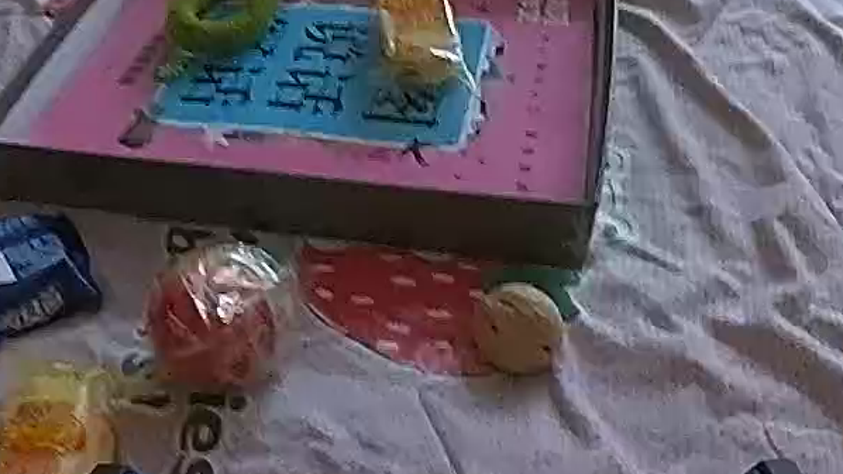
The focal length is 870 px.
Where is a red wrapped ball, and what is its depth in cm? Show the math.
Pixel: (216, 313)
Edge pixels: (147, 310), (280, 330)
Apparent size = √((280 - 147)² + (330 - 310)²) = 134 px
Actual size ≈ 4.8 cm
Depth = focal length · actual size / apparent size = 870 · 4.8 / 134 = 31.2 cm
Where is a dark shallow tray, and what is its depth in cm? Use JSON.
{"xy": [291, 215], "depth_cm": 38.0}
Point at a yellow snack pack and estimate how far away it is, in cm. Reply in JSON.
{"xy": [417, 24], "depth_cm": 44.4}
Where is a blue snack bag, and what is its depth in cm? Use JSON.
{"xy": [11, 278], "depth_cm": 33.3}
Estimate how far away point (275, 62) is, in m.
0.464
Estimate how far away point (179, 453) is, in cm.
29.7
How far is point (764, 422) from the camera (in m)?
0.306
